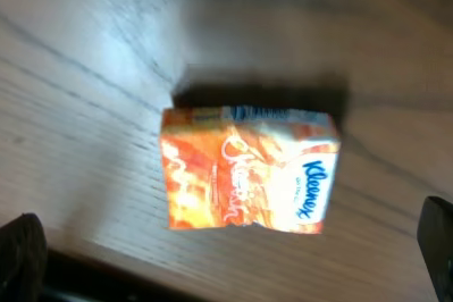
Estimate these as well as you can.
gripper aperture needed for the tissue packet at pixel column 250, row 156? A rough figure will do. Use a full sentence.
To fit around the tissue packet at pixel column 250, row 156, the fingers should spread 72 millimeters.
